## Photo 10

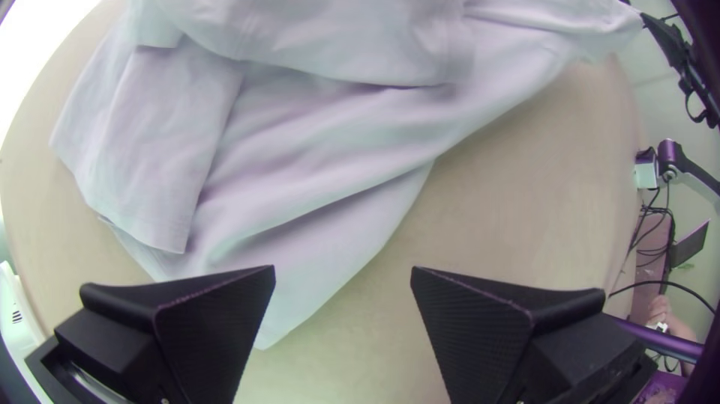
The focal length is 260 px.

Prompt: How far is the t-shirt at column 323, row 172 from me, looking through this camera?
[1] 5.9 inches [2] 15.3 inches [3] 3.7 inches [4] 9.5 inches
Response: [1]

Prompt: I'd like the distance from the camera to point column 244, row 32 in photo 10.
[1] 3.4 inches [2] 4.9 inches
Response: [2]

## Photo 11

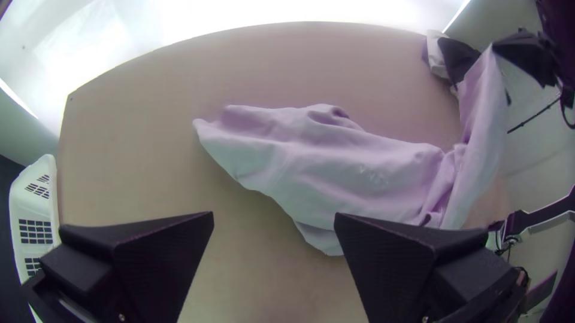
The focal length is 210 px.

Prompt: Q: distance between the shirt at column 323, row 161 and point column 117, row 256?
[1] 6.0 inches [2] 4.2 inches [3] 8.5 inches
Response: [3]

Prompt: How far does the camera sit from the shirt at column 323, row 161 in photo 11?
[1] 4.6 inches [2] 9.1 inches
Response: [2]

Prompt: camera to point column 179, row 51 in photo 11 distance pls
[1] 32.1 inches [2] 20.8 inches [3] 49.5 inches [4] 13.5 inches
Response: [4]

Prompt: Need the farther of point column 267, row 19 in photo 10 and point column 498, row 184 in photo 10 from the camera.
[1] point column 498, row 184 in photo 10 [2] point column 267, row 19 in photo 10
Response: [1]

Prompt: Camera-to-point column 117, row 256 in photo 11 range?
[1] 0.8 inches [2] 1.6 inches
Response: [2]

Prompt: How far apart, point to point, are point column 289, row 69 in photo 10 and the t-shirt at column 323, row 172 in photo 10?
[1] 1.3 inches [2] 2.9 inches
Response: [2]

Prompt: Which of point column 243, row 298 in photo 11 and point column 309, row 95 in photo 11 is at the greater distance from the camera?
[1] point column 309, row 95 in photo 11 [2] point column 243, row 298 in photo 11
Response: [1]

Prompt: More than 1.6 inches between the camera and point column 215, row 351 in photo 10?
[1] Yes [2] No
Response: [1]

